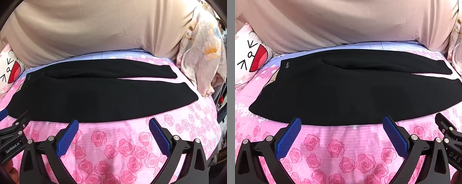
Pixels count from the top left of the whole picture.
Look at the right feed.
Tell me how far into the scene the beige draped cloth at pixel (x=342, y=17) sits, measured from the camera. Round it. 33 cm from the camera.
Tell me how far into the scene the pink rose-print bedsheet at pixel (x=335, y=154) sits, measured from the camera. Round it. 17 cm from the camera.
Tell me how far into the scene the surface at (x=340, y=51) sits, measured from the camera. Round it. 37 cm from the camera.
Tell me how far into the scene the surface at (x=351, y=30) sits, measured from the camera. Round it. 39 cm from the camera.
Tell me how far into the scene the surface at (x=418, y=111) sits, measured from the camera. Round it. 21 cm from the camera.
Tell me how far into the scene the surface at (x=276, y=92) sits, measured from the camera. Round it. 27 cm from the camera.
